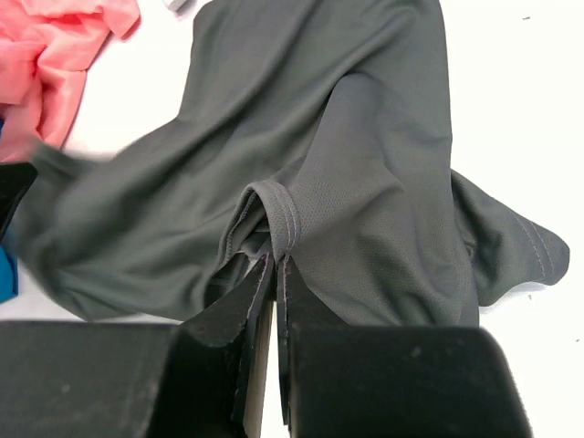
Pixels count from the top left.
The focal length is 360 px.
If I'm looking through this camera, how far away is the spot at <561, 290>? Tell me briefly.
Maybe 8.0 in.
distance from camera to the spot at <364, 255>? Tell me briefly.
Maybe 8.9 in.
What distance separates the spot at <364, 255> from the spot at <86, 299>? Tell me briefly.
The distance is about 8.3 in.
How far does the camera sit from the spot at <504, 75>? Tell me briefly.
It's 9.5 in away.
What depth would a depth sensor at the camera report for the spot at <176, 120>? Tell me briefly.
11.9 in from the camera.
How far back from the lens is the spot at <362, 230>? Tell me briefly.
It's roughly 8.9 in from the lens.
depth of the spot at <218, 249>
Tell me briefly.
Roughly 9.6 in from the viewpoint.
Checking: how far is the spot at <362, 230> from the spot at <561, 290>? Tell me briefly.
Approximately 4.6 in.
